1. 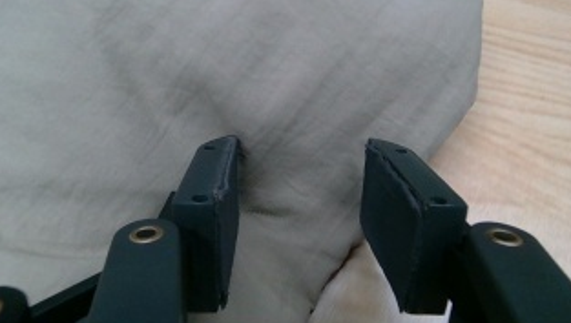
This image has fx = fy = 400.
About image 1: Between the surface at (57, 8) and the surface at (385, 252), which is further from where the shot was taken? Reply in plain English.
In terms of distance to the camera, between the surface at (385, 252) and the surface at (57, 8) the larger belongs to the surface at (57, 8).
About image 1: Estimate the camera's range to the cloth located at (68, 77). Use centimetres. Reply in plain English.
From the lens, the cloth located at (68, 77) is about 11.5 centimetres away.
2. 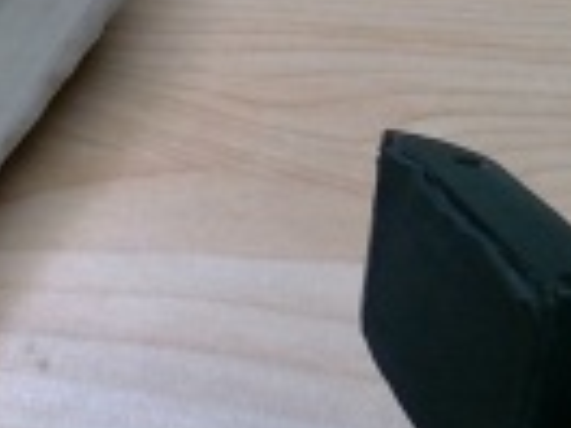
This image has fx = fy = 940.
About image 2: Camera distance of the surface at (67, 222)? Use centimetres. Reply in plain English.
Relative to the camera, the surface at (67, 222) sits at a depth of 19.3 centimetres.
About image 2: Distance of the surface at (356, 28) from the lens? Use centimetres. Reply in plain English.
The surface at (356, 28) lies at roughly 23.1 centimetres from the camera.
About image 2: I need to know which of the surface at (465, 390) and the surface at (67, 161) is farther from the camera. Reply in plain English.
As for the surface at (465, 390) and the surface at (67, 161), the farther away is the surface at (67, 161).
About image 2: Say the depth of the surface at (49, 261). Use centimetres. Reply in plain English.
The distance between the camera and the surface at (49, 261) comes out to 18.6 centimetres.
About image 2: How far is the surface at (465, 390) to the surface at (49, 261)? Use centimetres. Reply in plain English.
Between the surface at (465, 390) and the surface at (49, 261), the distance is 11.7 centimetres.
